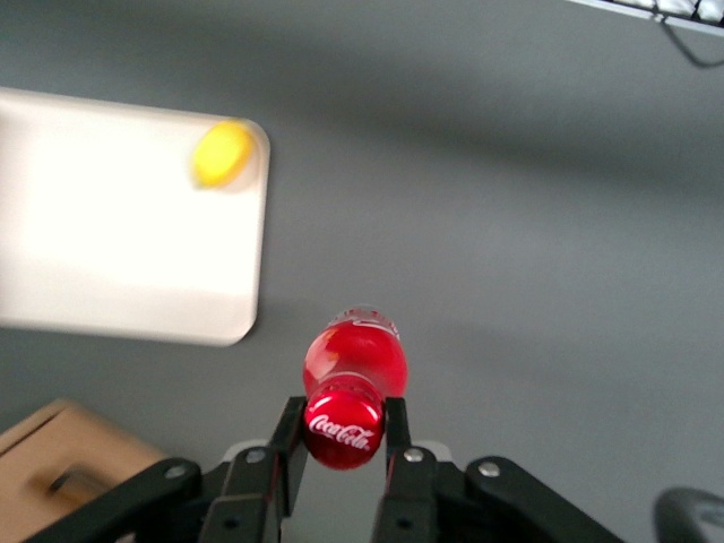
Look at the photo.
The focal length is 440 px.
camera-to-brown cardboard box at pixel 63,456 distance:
466 mm.
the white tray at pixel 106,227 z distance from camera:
518 mm.
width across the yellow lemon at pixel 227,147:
52 mm.
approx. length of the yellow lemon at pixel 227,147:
80 mm.
